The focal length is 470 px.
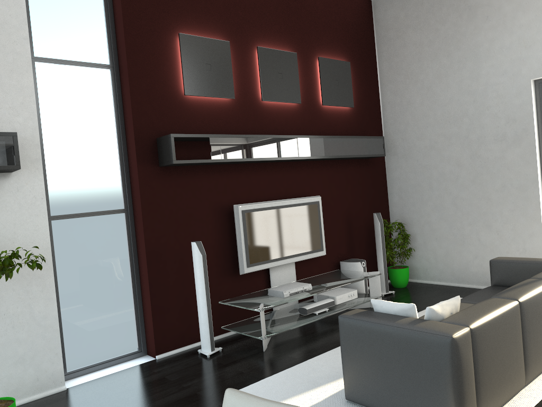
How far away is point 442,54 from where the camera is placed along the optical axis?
6.68 m

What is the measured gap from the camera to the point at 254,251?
550cm

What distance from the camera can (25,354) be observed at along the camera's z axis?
406 cm

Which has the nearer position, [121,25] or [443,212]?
[121,25]

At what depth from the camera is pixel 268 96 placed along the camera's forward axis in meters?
5.92

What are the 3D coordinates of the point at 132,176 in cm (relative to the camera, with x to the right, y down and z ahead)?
(-145, -28, 490)

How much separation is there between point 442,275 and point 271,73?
3855 millimetres

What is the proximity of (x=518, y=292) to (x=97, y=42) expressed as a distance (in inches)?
178

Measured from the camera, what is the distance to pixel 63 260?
14.8 feet

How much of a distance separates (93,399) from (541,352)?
11.9 feet

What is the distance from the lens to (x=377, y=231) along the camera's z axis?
21.9ft

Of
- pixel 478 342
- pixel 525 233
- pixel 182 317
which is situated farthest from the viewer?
pixel 525 233

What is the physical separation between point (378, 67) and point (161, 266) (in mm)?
4789

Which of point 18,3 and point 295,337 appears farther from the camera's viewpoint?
point 295,337

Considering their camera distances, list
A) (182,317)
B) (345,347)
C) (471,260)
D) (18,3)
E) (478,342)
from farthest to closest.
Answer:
(471,260) > (182,317) > (18,3) > (345,347) > (478,342)

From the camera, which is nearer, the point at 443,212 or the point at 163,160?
the point at 163,160

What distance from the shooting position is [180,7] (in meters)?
5.21

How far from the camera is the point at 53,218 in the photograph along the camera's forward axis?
14.6ft

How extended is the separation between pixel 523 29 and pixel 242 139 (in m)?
3.79

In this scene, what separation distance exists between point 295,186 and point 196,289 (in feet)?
6.81

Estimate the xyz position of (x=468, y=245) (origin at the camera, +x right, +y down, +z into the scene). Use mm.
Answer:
(2788, 595, 6637)

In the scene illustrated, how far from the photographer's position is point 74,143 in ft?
15.1

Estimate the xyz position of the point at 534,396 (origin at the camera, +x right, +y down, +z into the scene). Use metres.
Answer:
(1.86, 1.36, 3.31)
